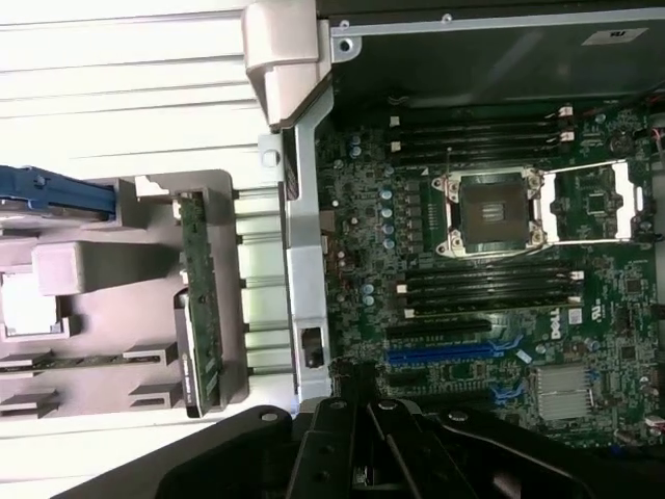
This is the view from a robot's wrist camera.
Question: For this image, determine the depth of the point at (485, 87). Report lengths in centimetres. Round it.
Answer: 31 cm

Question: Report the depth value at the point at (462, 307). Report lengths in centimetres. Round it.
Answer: 35 cm

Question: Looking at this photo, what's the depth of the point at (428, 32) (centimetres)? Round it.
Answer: 20 cm

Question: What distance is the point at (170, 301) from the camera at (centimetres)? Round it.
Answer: 36 cm

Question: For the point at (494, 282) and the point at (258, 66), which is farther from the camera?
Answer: The point at (494, 282)

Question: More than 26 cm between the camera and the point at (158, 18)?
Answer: Yes

